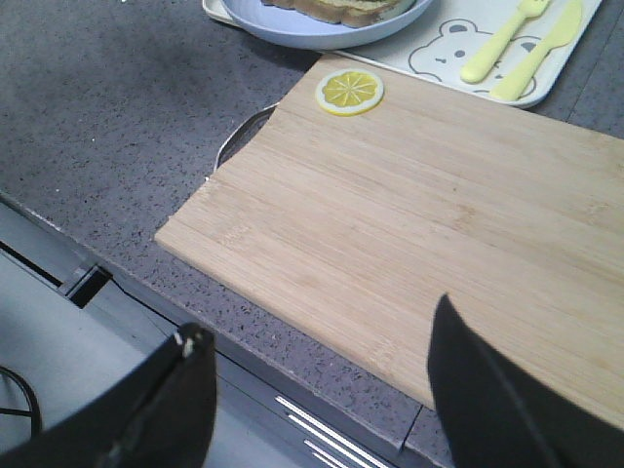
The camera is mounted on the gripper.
How far must the end effector travel sideways and vertically to aim directly at the tray at (430, 51)?
1. right by 11 cm / down by 6 cm
2. right by 11 cm / up by 6 cm
3. left by 11 cm / up by 6 cm
4. left by 11 cm / down by 6 cm
2. right by 11 cm / up by 6 cm
Does the TCP fall short of the tray at (430, 51) after 20 cm along its heading?
1. No
2. Yes
2. Yes
